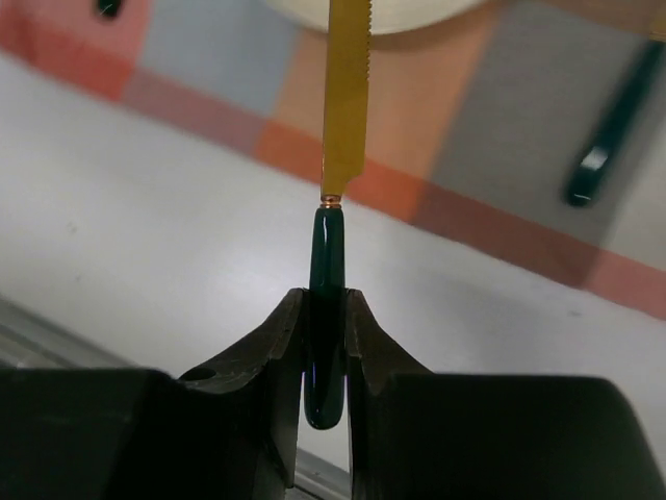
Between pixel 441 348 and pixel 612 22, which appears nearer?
pixel 612 22

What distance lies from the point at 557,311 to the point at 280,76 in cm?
21.3

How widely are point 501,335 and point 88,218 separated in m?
0.299

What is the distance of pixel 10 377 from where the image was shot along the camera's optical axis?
0.034 metres

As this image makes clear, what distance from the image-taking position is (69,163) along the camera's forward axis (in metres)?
0.297

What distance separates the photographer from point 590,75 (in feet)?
0.679

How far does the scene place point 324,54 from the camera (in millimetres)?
237

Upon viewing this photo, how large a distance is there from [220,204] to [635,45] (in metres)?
0.249

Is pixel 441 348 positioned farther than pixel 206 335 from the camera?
No

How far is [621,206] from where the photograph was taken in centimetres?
21.3

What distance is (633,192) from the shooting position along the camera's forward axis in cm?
21.0

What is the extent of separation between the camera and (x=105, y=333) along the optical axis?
1.040ft

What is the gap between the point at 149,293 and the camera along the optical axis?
0.984 ft

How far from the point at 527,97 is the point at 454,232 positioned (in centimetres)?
8.1

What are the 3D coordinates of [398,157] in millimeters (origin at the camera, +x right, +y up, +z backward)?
(32, 51, -236)

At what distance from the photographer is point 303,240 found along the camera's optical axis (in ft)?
0.863

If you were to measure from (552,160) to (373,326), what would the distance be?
6.57 inches

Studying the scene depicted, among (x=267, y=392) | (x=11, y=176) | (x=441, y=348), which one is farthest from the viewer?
(x=11, y=176)

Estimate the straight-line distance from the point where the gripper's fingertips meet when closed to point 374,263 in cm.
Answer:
10.8

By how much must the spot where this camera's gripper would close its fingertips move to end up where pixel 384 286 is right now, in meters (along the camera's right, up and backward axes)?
(0.032, -0.006, -0.106)

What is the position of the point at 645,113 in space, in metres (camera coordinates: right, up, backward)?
(0.153, 0.068, -0.204)

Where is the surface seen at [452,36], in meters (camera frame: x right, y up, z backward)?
(0.059, 0.114, -0.219)

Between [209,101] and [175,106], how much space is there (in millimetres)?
25

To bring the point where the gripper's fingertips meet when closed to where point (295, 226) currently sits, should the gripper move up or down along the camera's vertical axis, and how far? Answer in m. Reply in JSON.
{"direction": "up", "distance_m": 0.032}

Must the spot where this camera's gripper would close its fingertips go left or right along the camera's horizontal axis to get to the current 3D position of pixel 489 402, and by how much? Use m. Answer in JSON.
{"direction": "right", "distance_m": 0.017}

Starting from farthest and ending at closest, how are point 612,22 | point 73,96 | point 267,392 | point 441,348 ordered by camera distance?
1. point 73,96
2. point 441,348
3. point 612,22
4. point 267,392

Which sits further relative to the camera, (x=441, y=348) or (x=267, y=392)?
(x=441, y=348)
